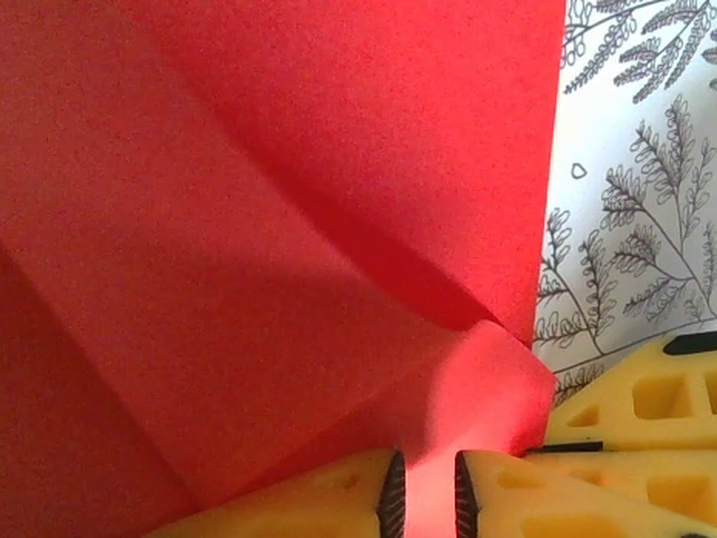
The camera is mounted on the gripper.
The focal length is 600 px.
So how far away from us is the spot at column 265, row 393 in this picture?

About 70 millimetres.

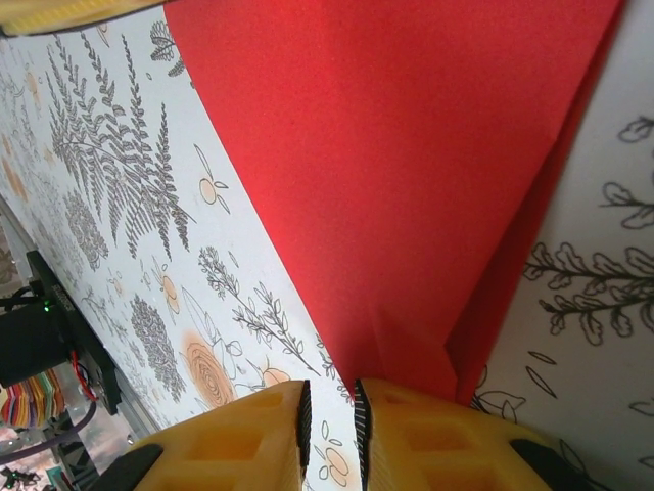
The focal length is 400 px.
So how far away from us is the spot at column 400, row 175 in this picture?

About 68 millimetres.

